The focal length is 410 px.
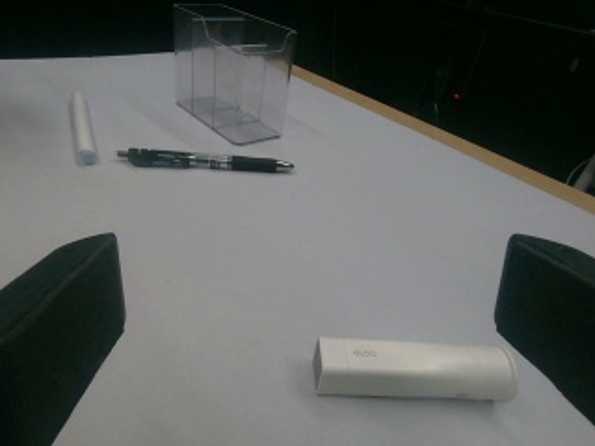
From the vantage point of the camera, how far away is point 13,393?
0.05m

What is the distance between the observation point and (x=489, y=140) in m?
2.00

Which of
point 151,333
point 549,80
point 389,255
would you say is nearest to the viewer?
point 151,333

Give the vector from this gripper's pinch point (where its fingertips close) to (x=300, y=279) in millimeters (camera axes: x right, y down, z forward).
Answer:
(1, 28, 133)

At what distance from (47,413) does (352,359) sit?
139 millimetres

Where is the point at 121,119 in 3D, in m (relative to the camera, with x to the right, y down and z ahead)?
(-0.175, -0.103, 0.389)

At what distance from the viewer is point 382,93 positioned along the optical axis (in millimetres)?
1705

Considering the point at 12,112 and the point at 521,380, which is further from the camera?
the point at 12,112

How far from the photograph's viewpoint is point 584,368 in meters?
0.07

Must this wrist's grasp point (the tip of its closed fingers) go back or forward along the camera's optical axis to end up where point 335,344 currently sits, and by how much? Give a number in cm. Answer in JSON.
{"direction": "forward", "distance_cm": 7.2}

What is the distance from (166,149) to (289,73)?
13.4cm

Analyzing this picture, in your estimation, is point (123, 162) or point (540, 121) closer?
point (123, 162)

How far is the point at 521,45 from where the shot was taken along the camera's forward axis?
70.85 inches

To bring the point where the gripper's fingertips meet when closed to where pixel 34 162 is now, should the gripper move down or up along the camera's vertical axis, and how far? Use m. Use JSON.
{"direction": "up", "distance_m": 0.054}

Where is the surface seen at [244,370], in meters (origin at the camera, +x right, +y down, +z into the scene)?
(-0.025, 0.069, 0.188)

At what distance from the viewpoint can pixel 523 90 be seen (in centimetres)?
181.5

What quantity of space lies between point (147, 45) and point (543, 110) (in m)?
1.65

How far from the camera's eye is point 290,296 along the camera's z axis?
0.23 m

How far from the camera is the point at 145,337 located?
0.19 m

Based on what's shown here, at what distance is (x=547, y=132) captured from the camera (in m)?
1.74

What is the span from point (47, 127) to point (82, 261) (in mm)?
353

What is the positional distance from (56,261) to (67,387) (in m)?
0.02

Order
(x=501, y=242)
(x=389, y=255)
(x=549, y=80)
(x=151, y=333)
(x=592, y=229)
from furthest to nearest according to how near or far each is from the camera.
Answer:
(x=549, y=80), (x=592, y=229), (x=501, y=242), (x=389, y=255), (x=151, y=333)

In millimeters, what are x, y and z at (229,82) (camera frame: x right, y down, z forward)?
(-61, -125, 355)

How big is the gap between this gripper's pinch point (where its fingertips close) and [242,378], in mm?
100

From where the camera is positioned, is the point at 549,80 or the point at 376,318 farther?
the point at 549,80

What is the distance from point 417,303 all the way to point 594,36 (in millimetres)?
1066
